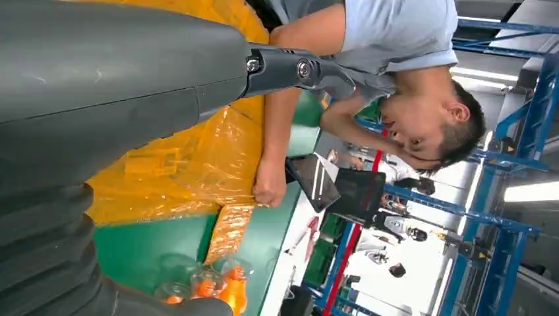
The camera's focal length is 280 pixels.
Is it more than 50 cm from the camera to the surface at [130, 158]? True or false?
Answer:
False.
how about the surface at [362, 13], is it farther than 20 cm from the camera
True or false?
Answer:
True.
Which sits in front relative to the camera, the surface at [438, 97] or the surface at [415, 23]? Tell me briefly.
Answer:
Closer: the surface at [415, 23]
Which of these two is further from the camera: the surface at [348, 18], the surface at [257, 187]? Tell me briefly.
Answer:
the surface at [257, 187]
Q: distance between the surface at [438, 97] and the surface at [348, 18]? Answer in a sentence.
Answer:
That's roughly 27 cm.
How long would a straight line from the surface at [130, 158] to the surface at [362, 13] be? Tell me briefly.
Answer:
40 cm or so.
